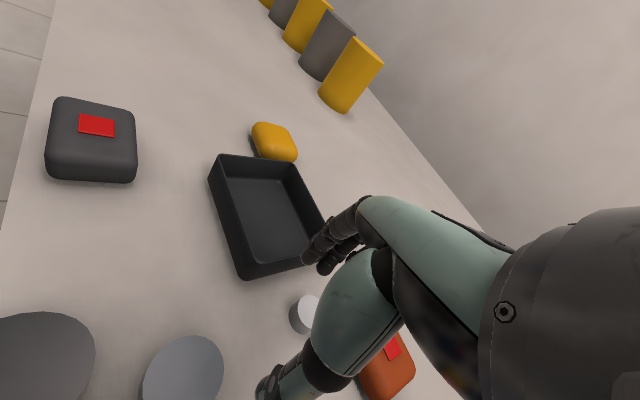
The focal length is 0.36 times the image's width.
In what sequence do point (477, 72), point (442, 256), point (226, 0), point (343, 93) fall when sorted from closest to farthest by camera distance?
point (442, 256)
point (343, 93)
point (226, 0)
point (477, 72)

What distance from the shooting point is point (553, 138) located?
1.216 meters

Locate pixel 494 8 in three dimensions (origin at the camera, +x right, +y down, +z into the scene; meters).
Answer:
(0.996, -1.093, 1.419)

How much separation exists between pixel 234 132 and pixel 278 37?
707 mm

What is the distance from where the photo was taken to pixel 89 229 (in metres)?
0.216

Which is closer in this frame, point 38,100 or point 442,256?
point 442,256

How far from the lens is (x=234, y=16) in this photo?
78.6cm

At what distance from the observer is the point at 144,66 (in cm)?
39.0

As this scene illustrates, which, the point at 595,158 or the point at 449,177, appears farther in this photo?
the point at 449,177

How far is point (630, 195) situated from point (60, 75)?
1.770 meters

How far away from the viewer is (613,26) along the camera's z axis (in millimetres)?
1088

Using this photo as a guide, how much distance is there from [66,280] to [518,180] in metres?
1.678

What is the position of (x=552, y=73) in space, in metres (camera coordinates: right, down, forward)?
(1.149, -0.625, 1.228)

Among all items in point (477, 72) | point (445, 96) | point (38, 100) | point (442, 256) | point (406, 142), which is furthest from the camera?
point (445, 96)

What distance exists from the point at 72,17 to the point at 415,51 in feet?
6.266

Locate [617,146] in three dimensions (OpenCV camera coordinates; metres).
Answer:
(1.277, -0.230, 1.067)

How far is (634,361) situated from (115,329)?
258mm

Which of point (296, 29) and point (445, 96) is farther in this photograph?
point (445, 96)

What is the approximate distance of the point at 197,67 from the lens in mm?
476

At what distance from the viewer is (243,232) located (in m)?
0.252

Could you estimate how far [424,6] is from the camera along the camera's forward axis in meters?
1.725

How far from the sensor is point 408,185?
743mm

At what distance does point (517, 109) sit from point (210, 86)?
154.7 centimetres
